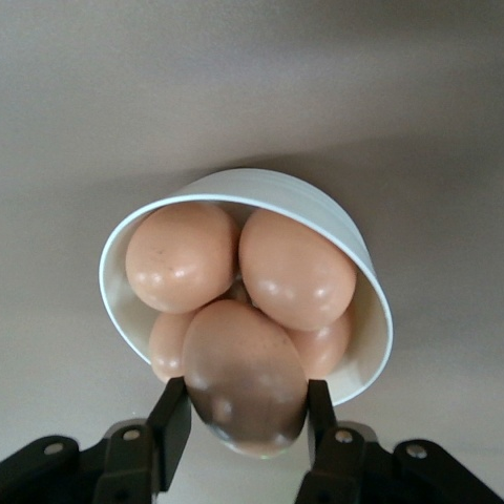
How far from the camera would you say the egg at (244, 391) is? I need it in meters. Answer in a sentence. From the lens, the egg at (244, 391) is about 0.135 meters away.
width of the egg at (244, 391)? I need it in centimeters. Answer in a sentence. To fit around the egg at (244, 391), the fingers should spread 4.0 centimeters.
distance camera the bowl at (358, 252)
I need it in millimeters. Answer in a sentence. The distance from the camera to the bowl at (358, 252) is 147 millimeters.
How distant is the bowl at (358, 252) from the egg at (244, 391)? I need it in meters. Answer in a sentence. Taking depth into account, the egg at (244, 391) and the bowl at (358, 252) are 0.062 meters apart.
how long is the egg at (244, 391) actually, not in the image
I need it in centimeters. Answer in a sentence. At its longest, the egg at (244, 391) measures roughly 5.6 centimeters.
